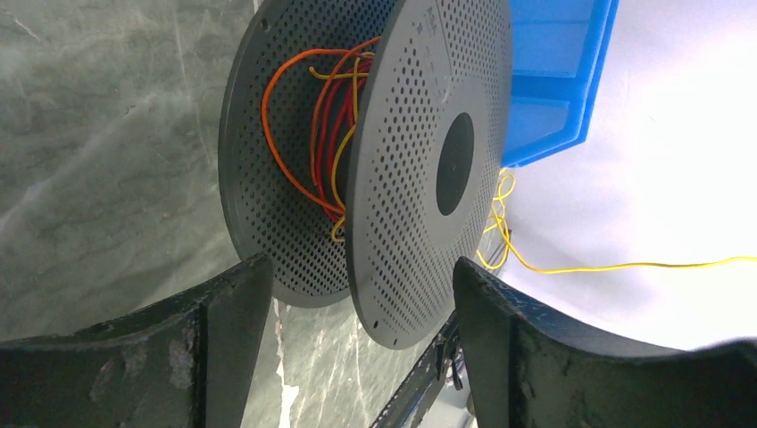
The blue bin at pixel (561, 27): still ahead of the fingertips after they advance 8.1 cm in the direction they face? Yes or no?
yes
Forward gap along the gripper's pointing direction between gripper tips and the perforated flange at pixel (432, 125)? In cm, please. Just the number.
5.0
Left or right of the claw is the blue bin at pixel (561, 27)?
right
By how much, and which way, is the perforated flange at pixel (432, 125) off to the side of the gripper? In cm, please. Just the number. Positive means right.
+2.8
